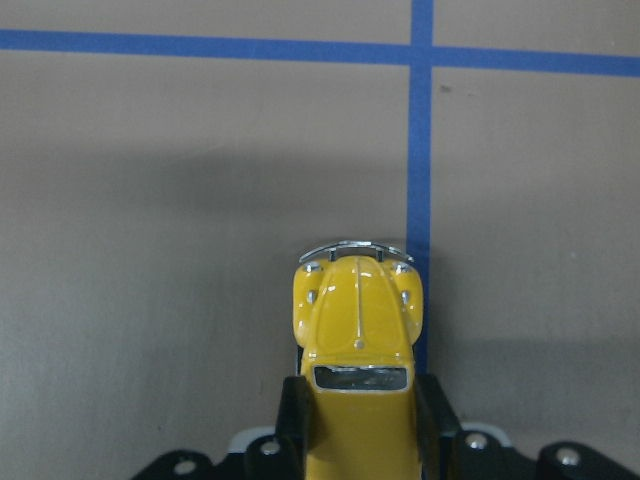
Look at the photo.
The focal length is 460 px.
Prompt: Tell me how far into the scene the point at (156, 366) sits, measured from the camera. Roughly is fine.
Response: 19 centimetres from the camera.

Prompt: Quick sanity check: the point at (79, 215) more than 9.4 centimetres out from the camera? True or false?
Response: True

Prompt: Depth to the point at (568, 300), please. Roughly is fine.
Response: Approximately 20 centimetres.

